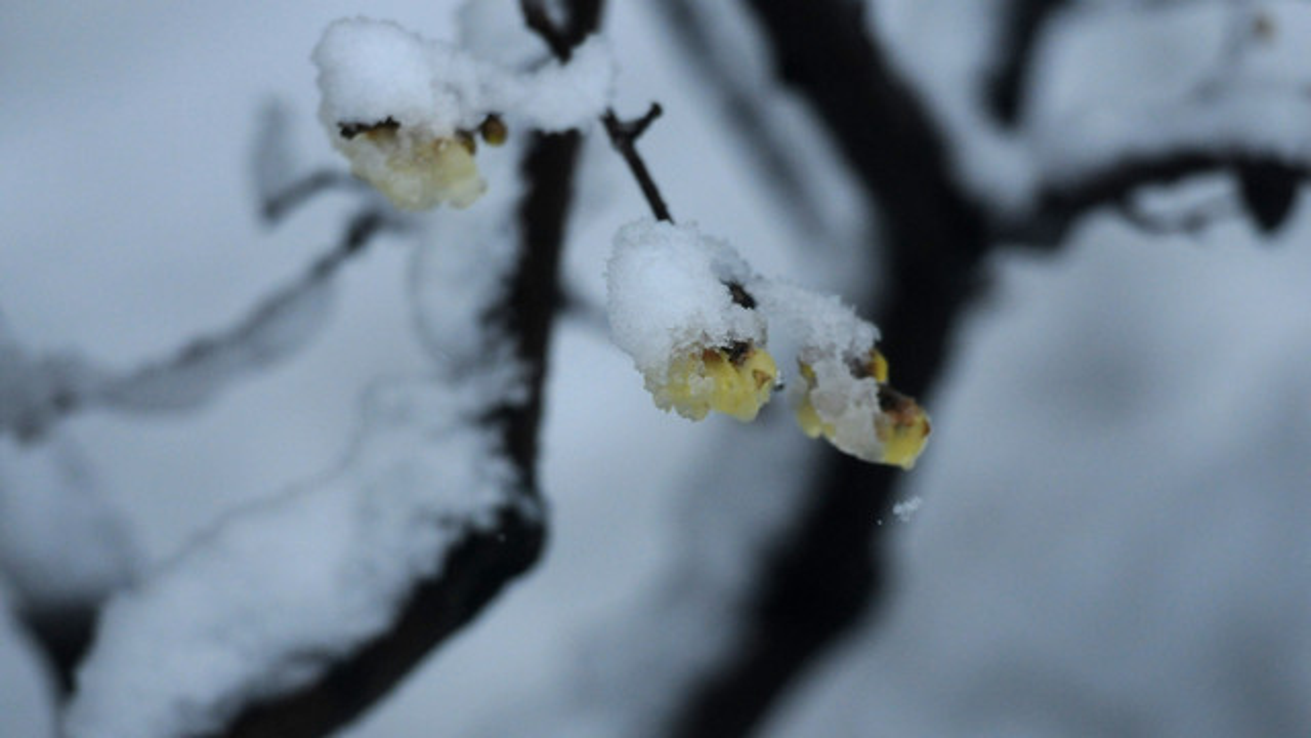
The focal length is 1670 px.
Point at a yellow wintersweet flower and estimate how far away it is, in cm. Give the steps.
Position in the image: (414, 165)
Endpoints: (339, 142), (486, 187)
Size in pixels = sqrt((486 - 339)^2 + (187 - 142)^2) = 154 px
Physical size: about 2.1 cm
Depth = focal length * physical size / size in pixels = 1670 * 2.1 / 154 = 22.8 cm
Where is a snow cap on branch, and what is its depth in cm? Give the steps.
Position in the image: (439, 105)
Endpoints: (320, 109), (609, 99)
Size in pixels = sqrt((609 - 320)^2 + (109 - 99)^2) = 289 px
Physical size: about 4.0 cm
Depth = focal length * physical size / size in pixels = 1670 * 4.0 / 289 = 23.1 cm
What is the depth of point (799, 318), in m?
0.232
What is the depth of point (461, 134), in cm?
23.3
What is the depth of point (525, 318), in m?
0.308
